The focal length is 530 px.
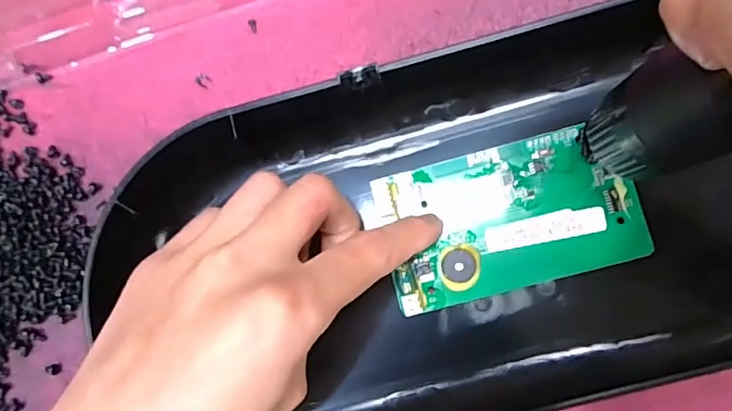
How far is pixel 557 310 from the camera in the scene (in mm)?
259

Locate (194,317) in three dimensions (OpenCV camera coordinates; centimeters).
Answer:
(-5.2, 3.4, 16.3)

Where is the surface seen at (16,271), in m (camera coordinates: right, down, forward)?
(-0.156, 0.030, 0.241)

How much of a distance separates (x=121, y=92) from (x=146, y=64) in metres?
0.02

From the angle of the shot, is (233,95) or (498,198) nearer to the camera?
(498,198)

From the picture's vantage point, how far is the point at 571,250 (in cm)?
22.0

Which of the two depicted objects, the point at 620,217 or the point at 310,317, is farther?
the point at 620,217

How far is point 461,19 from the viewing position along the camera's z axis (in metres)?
0.24

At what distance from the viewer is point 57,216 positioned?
249 millimetres

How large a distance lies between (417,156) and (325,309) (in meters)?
0.09

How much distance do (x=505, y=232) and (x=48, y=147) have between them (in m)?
0.21

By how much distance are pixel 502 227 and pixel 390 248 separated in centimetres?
5.9

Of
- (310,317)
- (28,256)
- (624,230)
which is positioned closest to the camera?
(310,317)

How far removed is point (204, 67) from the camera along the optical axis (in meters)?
0.26

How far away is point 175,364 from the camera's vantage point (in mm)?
159

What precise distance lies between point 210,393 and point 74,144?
0.16 metres

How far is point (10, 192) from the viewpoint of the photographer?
249 millimetres

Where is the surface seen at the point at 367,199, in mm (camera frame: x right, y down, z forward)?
(1, -2, 224)

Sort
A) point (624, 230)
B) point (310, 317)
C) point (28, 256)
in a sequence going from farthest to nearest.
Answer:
point (28, 256) → point (624, 230) → point (310, 317)

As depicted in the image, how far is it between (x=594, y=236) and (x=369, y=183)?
0.10m

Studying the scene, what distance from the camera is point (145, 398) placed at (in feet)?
0.52

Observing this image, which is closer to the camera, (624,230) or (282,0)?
(624,230)

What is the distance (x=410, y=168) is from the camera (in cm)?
23.0
